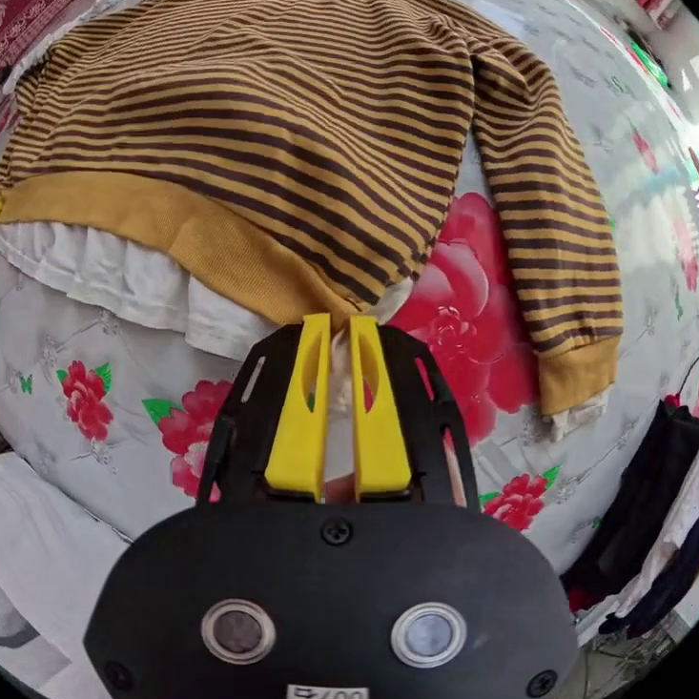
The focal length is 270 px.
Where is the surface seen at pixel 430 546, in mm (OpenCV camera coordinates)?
(17, 40, 45)

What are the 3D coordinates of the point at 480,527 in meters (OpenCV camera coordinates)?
(0.029, 0.039, 0.047)

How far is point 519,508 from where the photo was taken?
0.209 m

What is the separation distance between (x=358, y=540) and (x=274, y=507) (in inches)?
0.73

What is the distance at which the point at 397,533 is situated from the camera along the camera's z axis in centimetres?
4.7

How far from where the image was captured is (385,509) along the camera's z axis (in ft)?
0.168

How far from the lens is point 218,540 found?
4.3 cm

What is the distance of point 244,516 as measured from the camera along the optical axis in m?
0.048

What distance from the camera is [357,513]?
0.051 m

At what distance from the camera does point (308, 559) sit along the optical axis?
0.043 m

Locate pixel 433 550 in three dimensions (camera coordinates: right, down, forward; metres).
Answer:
(0.017, 0.040, 0.044)

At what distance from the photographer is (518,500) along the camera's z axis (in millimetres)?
207

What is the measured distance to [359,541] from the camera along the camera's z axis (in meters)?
0.046
